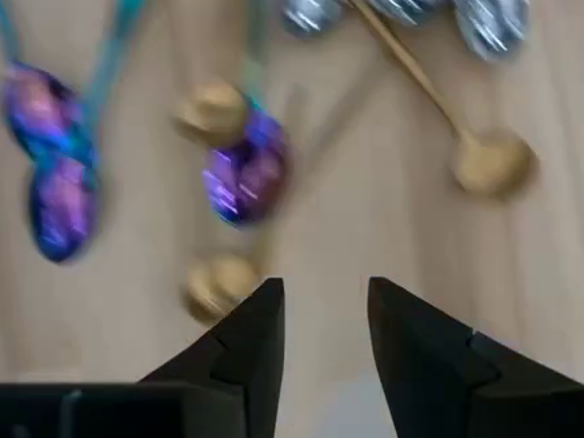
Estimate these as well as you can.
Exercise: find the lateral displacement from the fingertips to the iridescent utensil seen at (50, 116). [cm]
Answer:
14.5 centimeters to the left
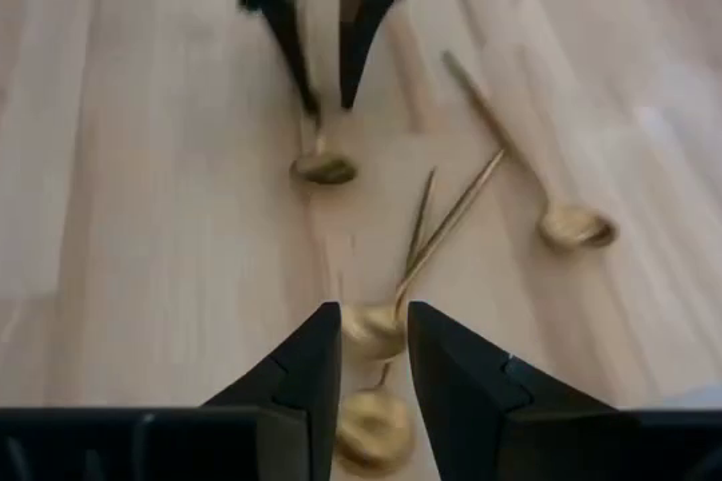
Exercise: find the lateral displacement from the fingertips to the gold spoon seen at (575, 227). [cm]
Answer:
12.4 centimeters to the right
